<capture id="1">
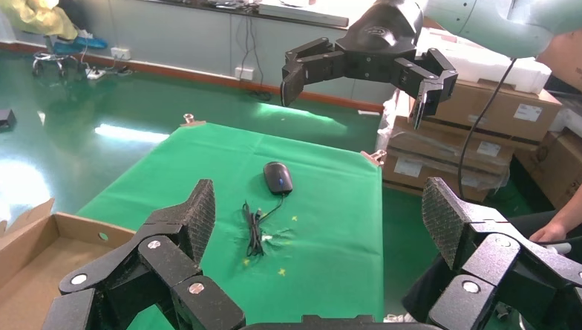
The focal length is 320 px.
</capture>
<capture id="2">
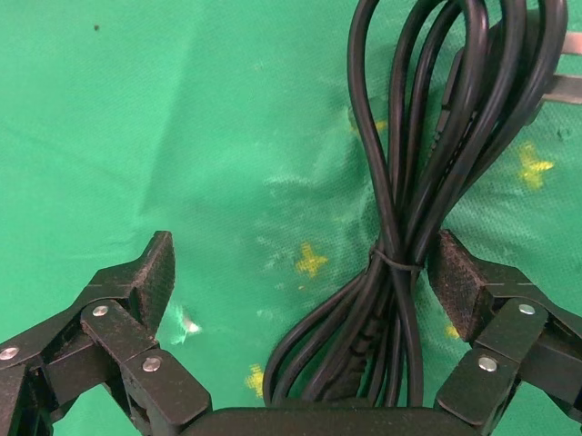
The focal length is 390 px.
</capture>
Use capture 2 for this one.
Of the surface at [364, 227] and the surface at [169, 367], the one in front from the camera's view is the surface at [169, 367].
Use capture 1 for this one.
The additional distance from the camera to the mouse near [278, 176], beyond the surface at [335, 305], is 20.7 centimetres.
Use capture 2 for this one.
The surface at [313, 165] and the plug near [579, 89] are 8.5 centimetres apart.
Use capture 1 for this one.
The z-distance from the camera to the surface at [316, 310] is 48.1 centimetres.
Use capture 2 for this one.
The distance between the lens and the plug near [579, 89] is 11.9 centimetres.
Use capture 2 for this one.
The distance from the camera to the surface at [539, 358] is 10.3 centimetres.
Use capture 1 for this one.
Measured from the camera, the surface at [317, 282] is 51.9 centimetres away.
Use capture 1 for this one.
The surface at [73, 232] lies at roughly 54.1 centimetres from the camera.
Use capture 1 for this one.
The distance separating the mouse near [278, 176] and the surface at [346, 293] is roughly 28.5 centimetres.
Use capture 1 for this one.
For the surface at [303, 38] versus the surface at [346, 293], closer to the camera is the surface at [346, 293].
